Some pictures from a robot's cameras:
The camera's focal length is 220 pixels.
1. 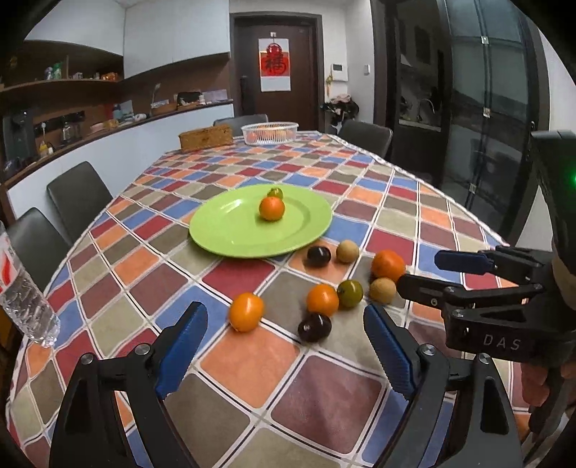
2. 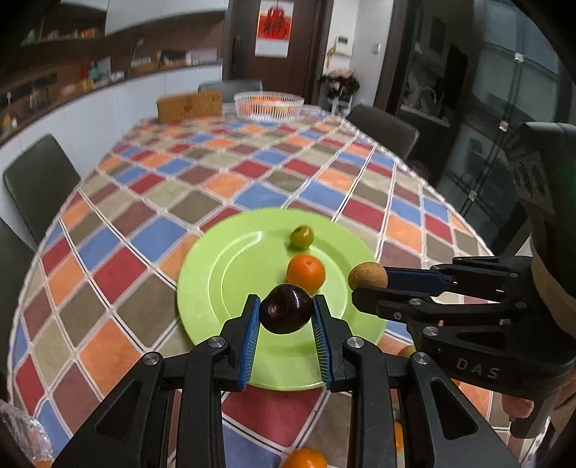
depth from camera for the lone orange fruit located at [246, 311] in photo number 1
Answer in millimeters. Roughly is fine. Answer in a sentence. The camera is 186 millimetres from the lone orange fruit located at [246, 311] in photo number 1.
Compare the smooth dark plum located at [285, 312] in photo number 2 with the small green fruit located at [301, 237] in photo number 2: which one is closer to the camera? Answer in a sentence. The smooth dark plum is the nearer one.
